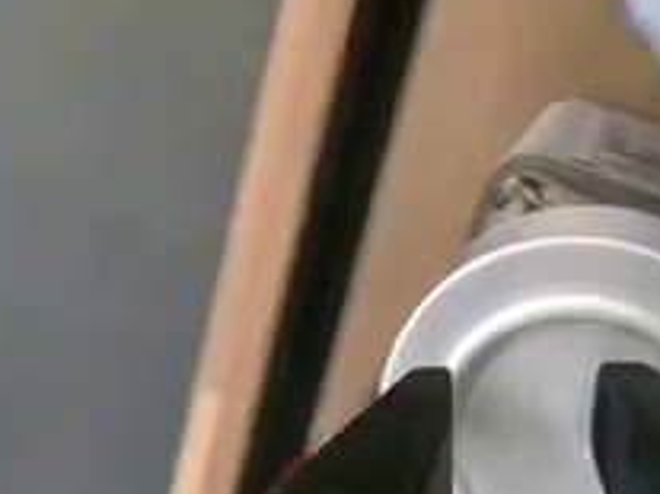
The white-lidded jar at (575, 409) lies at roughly 10 centimetres from the camera.
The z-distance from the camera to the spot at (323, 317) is 22 centimetres.
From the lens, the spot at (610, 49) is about 18 centimetres away.
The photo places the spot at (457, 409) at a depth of 10 centimetres.
